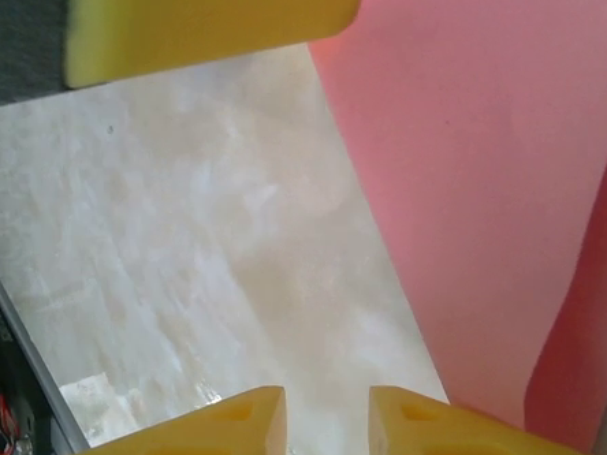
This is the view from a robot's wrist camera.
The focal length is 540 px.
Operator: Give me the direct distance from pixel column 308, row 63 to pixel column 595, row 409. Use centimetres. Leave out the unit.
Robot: 8.5
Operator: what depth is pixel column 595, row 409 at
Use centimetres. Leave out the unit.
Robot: 7.9
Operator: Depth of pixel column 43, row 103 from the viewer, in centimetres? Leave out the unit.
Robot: 26.1
